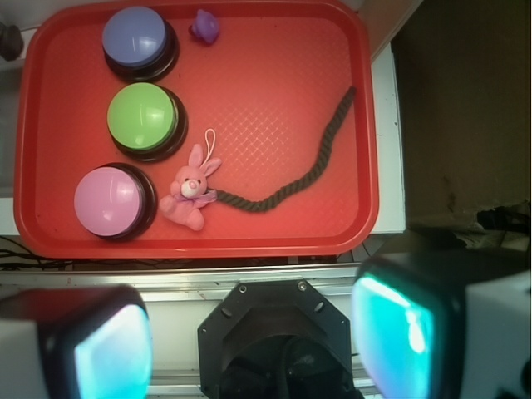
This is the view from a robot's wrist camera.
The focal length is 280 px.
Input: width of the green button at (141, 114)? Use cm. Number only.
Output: 7.2
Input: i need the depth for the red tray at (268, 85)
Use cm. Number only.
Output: 32.3
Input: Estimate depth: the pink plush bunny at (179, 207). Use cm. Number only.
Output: 27.8
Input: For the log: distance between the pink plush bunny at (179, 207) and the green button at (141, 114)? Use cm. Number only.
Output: 10.6
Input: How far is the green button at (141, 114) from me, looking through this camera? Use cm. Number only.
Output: 28.3
